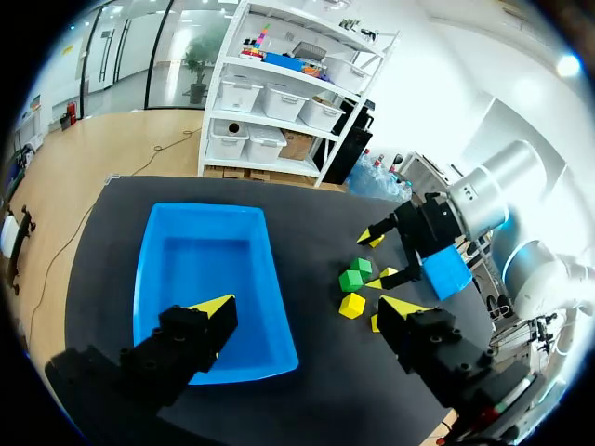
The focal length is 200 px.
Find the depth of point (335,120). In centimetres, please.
142.5
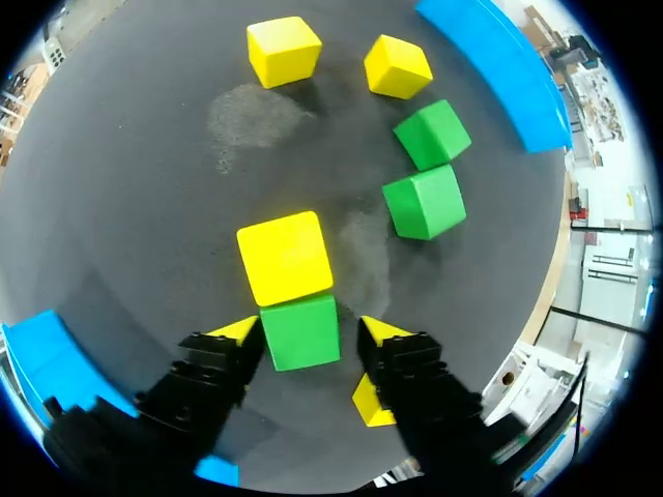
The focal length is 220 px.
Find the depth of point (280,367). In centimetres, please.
7.9
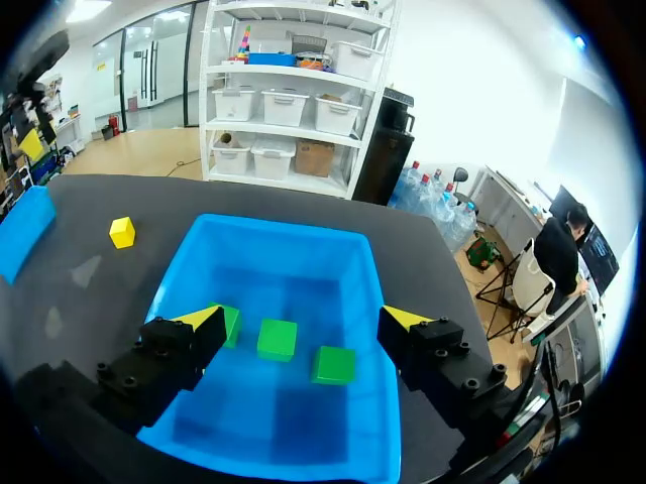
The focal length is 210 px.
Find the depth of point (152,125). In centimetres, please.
252.6
